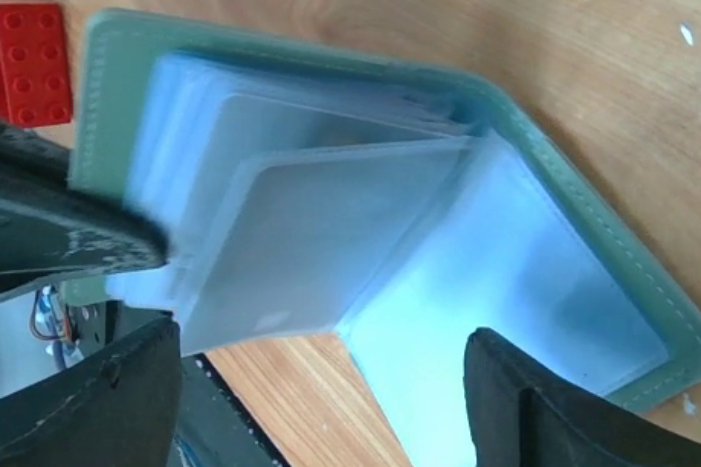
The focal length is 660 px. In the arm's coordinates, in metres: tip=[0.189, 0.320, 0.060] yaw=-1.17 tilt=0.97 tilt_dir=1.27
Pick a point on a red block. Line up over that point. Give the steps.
Red block: pixel (9, 32)
Spot straight below the gripper: (440, 289)
Gap right in the image ≈ -0.268 m
Gap up in the image ≈ 0.070 m
Image right, in the arm's axes = (cos(yaw), sin(yaw)) = (cos(-1.17), sin(-1.17)) = (0.390, -0.921)
Image up, in the arm's axes = (-sin(yaw), cos(yaw)) = (0.921, 0.390)
Move = gap right * image right + gap up * image up = -0.268 * (0.390, -0.921) + 0.070 * (0.921, 0.390) = (-0.040, 0.274) m
Target = tip + move = (0.189, 0.320) + (-0.040, 0.274) = (0.149, 0.594) m
Distance to move = sqrt((-0.040)^2 + 0.274^2) = 0.277 m
Lined up already (within 0.02 m)? 0.277 >= 0.02, so no
